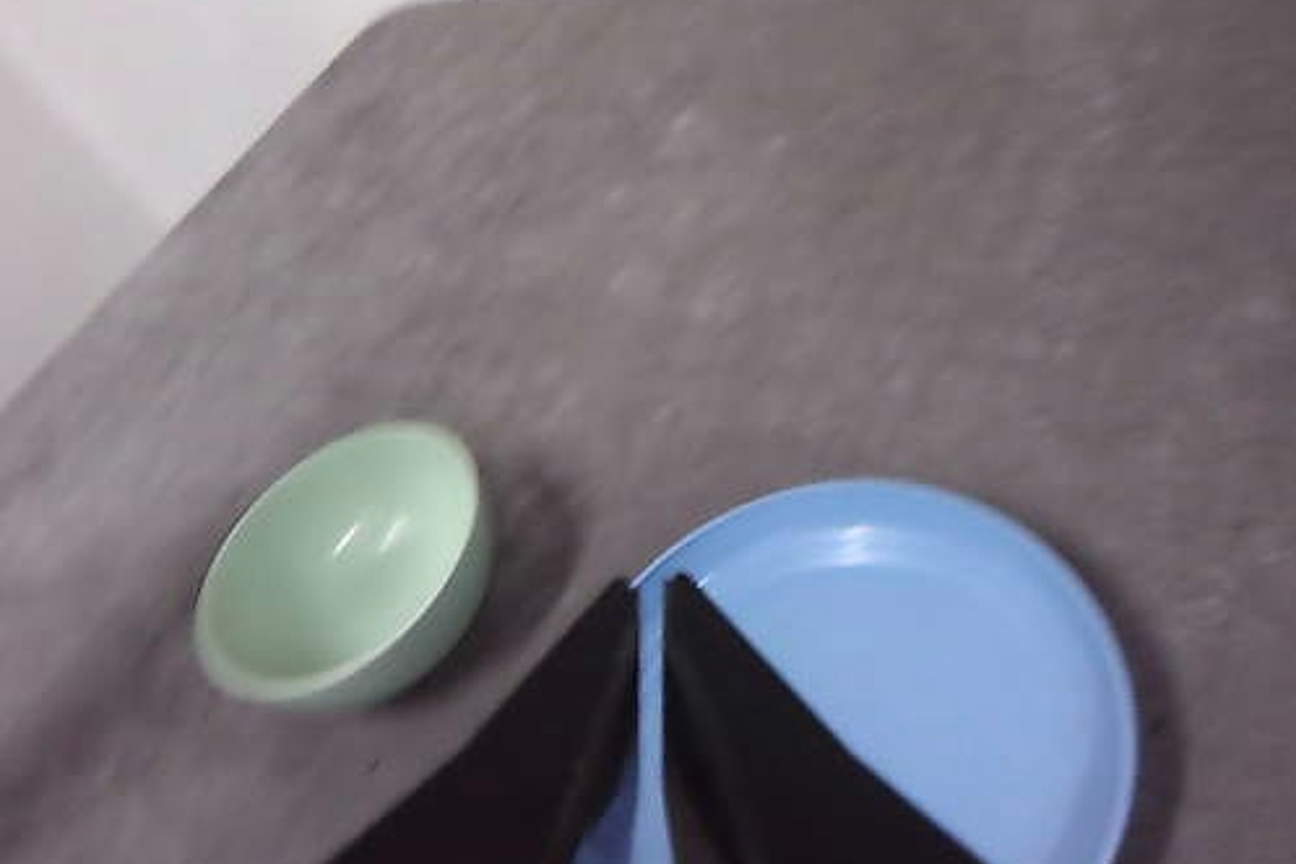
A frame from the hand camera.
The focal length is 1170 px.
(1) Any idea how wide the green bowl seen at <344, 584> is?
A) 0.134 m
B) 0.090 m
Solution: A
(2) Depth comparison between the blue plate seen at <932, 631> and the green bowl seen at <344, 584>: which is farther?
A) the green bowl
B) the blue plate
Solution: A
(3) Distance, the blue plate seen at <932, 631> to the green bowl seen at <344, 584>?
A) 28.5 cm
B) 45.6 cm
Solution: A
